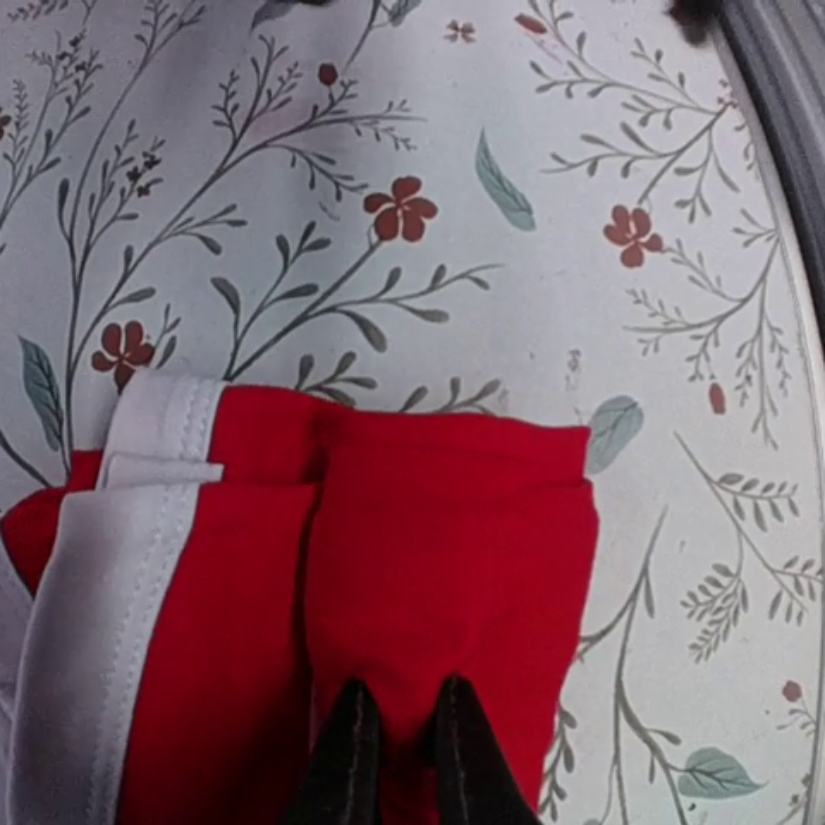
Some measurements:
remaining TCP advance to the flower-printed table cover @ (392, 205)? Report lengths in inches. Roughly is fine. That'd be 3in.
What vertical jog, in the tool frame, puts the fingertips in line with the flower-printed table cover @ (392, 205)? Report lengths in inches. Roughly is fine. The gripper should go 3in up.
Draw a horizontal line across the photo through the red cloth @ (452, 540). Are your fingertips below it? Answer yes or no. Yes.
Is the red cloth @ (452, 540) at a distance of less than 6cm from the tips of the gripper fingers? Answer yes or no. yes
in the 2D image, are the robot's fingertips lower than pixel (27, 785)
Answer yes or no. No.
